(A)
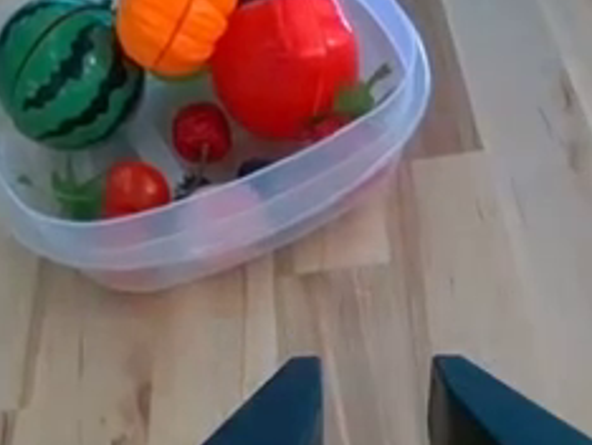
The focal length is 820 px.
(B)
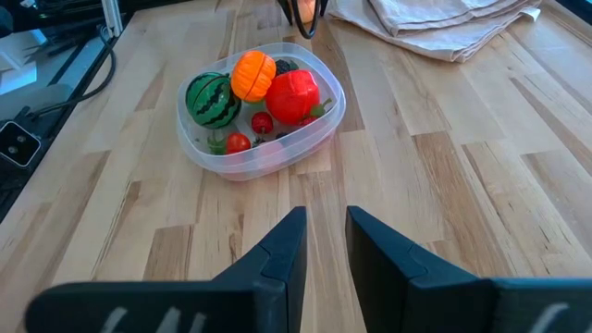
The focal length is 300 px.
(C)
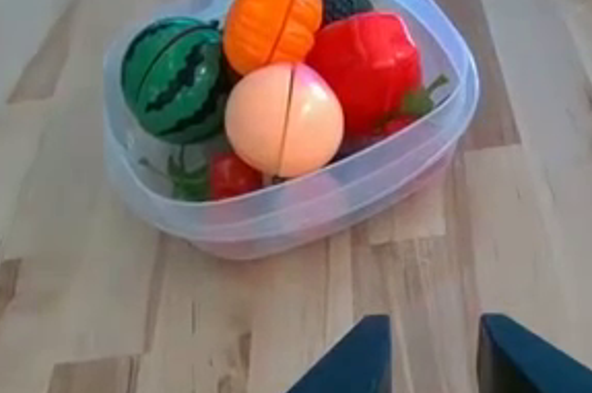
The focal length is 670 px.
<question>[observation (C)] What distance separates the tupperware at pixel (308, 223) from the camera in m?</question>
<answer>0.265 m</answer>
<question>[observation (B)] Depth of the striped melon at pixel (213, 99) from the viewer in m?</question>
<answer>0.300 m</answer>
